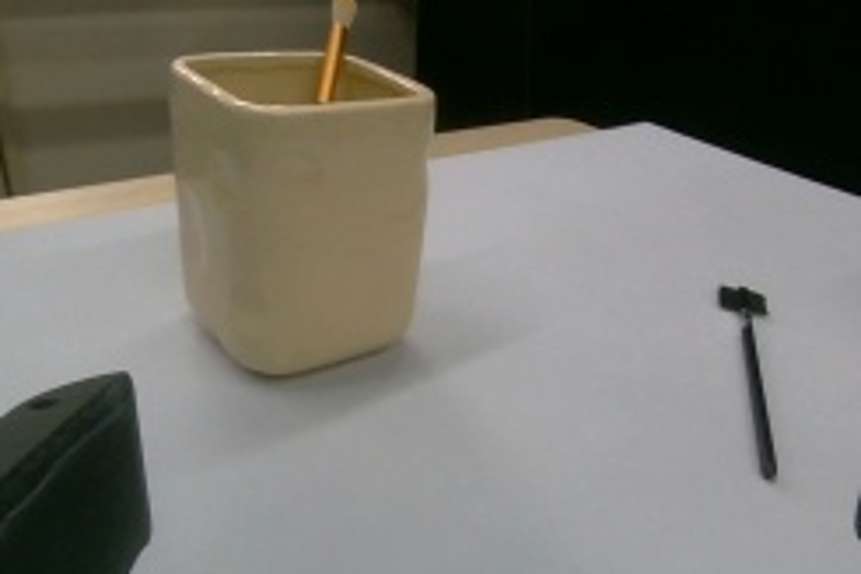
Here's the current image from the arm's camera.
[request] Should the operator aim the camera further left or right to frame the cream square cup in the middle?
[reply] left
[request] Suppose the cream square cup gets nudged to the right in the picture; would it end up more centred?
[reply] yes
